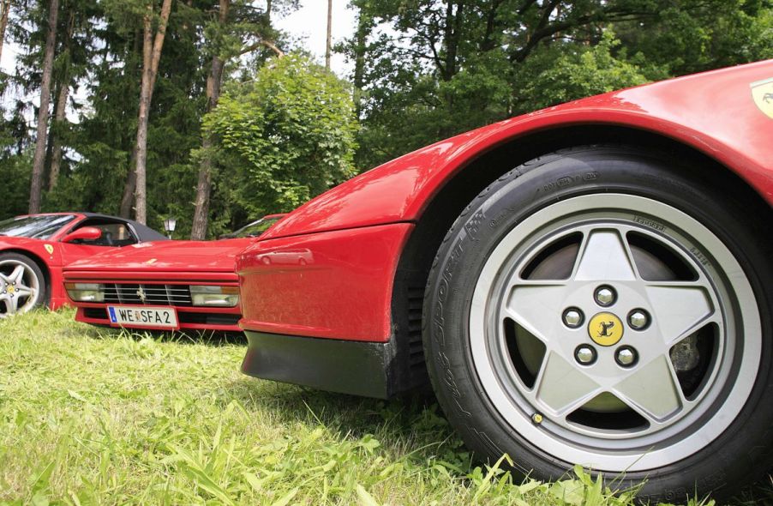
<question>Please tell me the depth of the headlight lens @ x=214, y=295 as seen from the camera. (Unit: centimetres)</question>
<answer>410.9 centimetres</answer>
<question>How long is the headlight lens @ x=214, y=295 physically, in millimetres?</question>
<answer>337 millimetres</answer>
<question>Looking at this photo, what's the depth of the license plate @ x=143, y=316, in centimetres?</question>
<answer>429.6 centimetres</answer>
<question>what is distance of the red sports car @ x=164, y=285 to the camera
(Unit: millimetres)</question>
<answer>4216 millimetres</answer>
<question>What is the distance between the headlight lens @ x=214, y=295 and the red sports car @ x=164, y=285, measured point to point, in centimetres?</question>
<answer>41.5 centimetres</answer>
